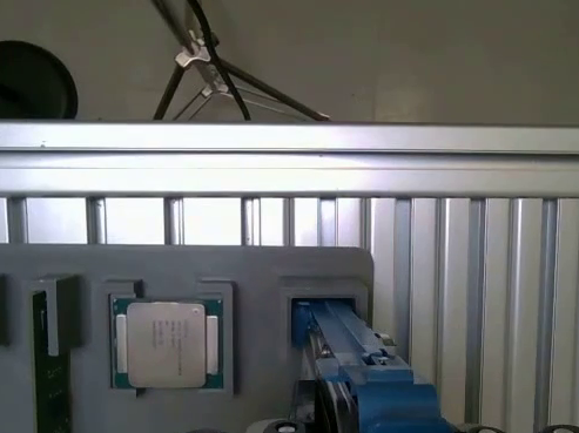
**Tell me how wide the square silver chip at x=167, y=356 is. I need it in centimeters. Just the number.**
3.8

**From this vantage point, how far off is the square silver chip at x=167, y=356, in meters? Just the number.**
0.225

